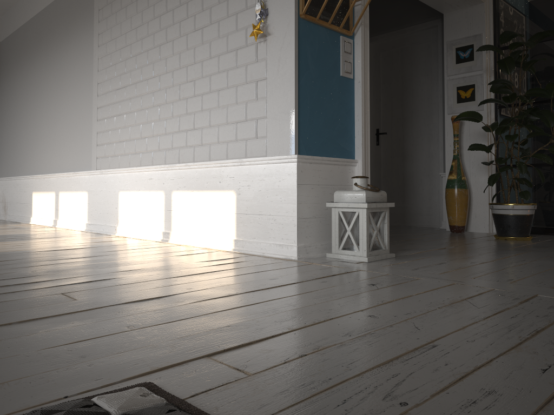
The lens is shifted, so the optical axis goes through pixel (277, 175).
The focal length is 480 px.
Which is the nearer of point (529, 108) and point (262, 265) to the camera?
point (262, 265)

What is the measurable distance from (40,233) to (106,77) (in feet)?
5.17

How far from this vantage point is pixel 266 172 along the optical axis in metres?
2.92

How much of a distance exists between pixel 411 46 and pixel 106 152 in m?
3.61

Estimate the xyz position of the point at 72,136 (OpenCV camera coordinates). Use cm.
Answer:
(-217, -41, 508)

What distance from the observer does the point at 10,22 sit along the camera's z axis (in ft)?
22.3

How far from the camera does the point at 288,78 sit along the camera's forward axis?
109 inches

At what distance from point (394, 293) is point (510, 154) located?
2.52 m

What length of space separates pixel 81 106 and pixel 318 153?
123 inches

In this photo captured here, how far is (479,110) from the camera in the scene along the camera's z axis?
4.63 m

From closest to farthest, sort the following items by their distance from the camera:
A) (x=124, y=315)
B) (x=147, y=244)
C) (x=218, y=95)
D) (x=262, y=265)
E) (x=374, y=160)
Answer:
(x=124, y=315)
(x=262, y=265)
(x=218, y=95)
(x=147, y=244)
(x=374, y=160)

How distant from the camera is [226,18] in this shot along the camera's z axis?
3211mm

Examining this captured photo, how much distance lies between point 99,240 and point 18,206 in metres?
3.22

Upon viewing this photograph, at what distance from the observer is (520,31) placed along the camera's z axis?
4.54 m

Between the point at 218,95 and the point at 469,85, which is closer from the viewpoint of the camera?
the point at 218,95

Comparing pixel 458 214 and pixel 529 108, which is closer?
pixel 529 108

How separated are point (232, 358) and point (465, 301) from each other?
954 mm

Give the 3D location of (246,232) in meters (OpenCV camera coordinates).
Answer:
(-0.19, 0.36, 3.04)

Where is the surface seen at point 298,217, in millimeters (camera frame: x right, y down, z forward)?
(126, 245, 2742)

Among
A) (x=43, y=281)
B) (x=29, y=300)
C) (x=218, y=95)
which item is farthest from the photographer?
(x=218, y=95)

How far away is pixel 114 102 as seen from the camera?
4.35 m

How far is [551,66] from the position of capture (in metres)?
4.34

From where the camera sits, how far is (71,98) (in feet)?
16.9
